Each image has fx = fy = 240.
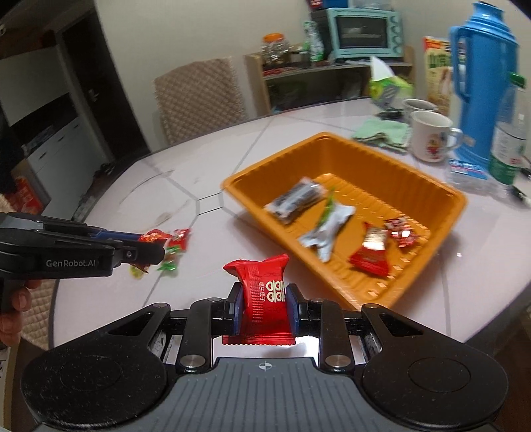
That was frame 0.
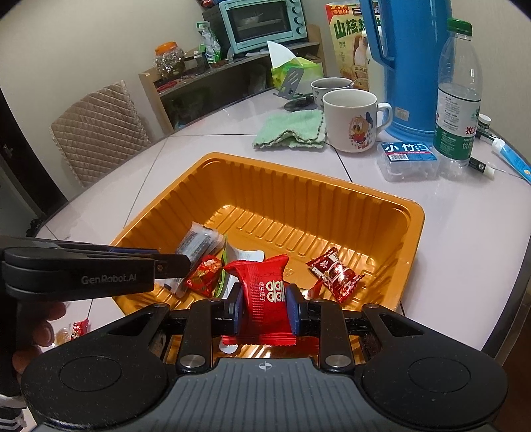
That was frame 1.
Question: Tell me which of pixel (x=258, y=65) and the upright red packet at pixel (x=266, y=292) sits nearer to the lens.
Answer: The upright red packet at pixel (x=266, y=292).

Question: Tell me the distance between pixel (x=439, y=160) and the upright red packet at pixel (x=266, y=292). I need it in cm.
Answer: 31.1 centimeters.

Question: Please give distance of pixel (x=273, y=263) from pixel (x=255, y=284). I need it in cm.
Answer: 1.9 centimeters.

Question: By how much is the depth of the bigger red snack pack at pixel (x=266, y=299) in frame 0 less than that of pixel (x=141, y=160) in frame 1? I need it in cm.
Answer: 40.3 centimeters.

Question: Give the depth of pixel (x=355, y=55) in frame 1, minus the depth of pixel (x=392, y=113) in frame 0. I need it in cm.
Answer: -12.5 centimeters.

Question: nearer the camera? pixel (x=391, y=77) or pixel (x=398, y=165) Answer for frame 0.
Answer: Pixel (x=398, y=165).

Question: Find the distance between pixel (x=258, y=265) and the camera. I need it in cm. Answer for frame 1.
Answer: 14.6 centimeters.

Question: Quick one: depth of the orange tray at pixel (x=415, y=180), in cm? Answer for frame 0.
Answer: 28.9 centimeters.

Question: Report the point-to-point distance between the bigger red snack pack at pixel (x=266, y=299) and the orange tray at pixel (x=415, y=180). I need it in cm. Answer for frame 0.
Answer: 27.9 centimeters.

